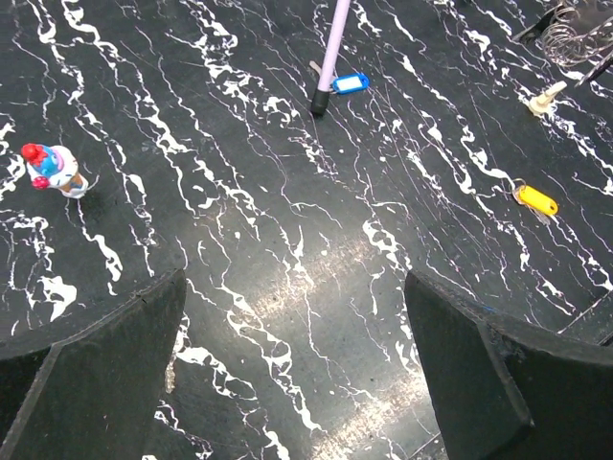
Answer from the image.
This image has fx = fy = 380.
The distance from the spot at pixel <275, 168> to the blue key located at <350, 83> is 6.0 inches.
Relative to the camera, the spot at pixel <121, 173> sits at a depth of 15.7 inches.
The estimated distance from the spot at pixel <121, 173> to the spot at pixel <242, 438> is 11.4 inches.
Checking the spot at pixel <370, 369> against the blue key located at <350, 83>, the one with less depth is the spot at pixel <370, 369>.
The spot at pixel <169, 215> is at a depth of 15.2 inches.
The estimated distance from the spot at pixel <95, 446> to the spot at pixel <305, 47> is 19.7 inches.
